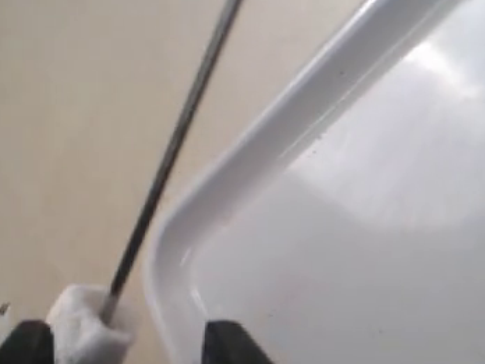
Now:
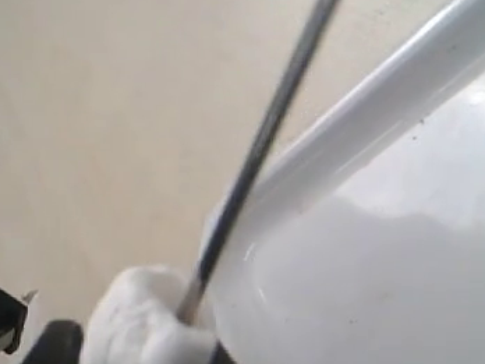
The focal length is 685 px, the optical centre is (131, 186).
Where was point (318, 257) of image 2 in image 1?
[242, 259]
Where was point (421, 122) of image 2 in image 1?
[319, 137]
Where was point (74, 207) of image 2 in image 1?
[41, 224]
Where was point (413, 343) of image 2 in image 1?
[317, 331]
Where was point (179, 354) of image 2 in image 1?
moved
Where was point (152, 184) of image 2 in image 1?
[106, 201]
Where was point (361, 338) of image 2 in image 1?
[277, 329]
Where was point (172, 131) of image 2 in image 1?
[121, 152]
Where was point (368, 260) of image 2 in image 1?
[281, 259]
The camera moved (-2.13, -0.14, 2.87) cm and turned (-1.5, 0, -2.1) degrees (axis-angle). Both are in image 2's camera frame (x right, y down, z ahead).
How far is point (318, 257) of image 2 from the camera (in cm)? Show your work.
Same point in image 1: (242, 259)
Lens distortion: small
Corrected for the turn = (242, 259) rotated by (1.5, 0, 2.1) degrees = (239, 245)
Parallax in x = 239 - 318 = -79 px
Pixels from centre = 239 - 131 = 108 px
Depth = (focal length * move right - pixels from centre * move ahead) / parallax = (685 * (-2.13) - 108 * 2.87) / (-79) = (-1459.05 - 309.96) / (-79) = -1769.01 / (-79) = 22.4 cm
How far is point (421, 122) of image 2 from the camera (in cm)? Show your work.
Same point in image 1: (319, 137)
Lens distortion: small
Corrected for the turn = (319, 137) rotated by (1.5, 0, 2.1) degrees = (321, 126)
Parallax in x = 321 - 421 = -100 px
Pixels from centre = 321 - 131 = 190 px
Depth = (focal length * move right - pixels from centre * move ahead) / parallax = (685 * (-2.13) - 190 * 2.87) / (-100) = (-1459.05 - 545.3) / (-100) = -2004.35 / (-100) = 20.0 cm
